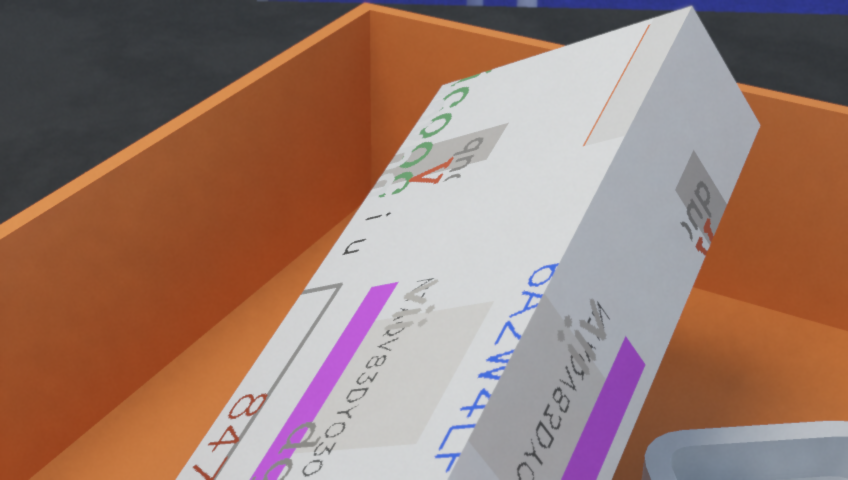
[request] In this image, which is closer: the surface at <353, 32> or the surface at <716, 410>?
[reply] surface at <716, 410>
[request] Check whether the surface at <419, 8> lies at a greater depth than the surface at <244, 402>.
[reply] Yes.
[request] I'm wondering how far the surface at <396, 350> is from the surface at <716, 410>. Report lengths in inches. Leave out the unit.
[reply] 5.2
